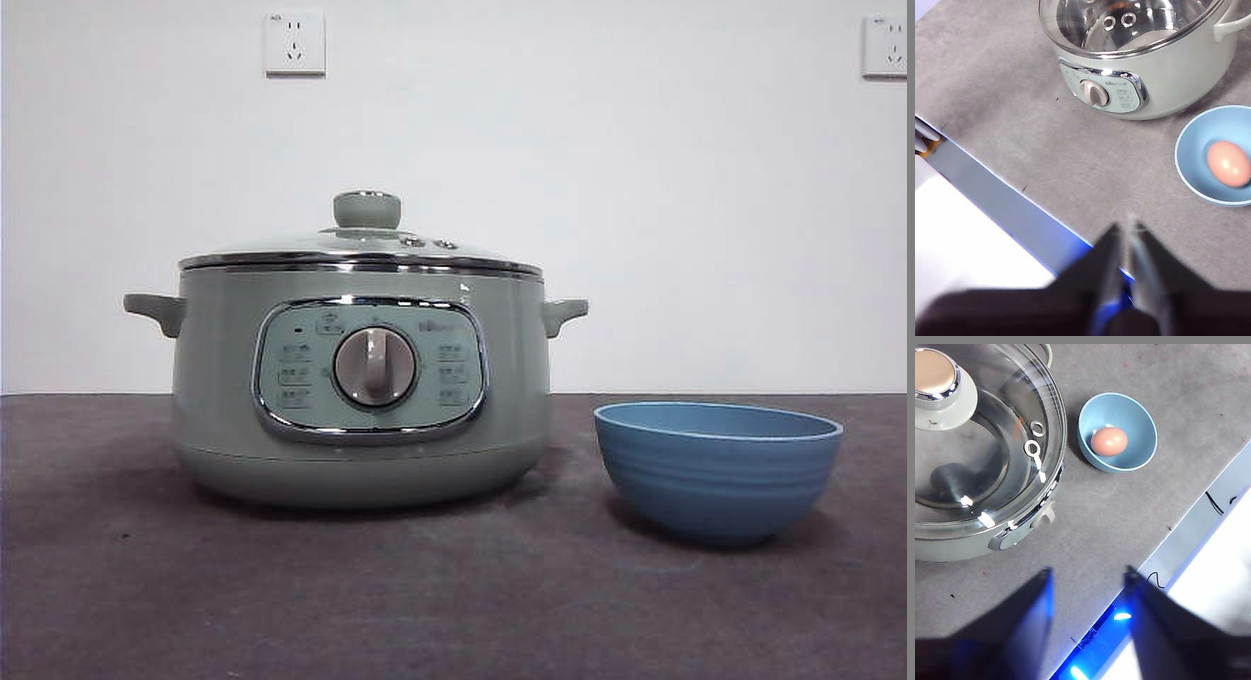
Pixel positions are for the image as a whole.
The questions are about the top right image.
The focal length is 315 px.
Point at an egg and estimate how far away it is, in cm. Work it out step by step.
Position in the image: (1230, 162)
Opposite edges: (1211, 145), (1247, 182)
Size in the image = √((1247 − 1211)² + (182 − 145)²) = 52 px
Physical size ≈ 5.9 cm
Distance = focal length × physical size / size in the image = 315 × 5.9 / 52 = 35.7 cm
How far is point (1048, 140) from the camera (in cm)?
47.9
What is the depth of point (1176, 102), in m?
0.398
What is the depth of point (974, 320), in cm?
5.2
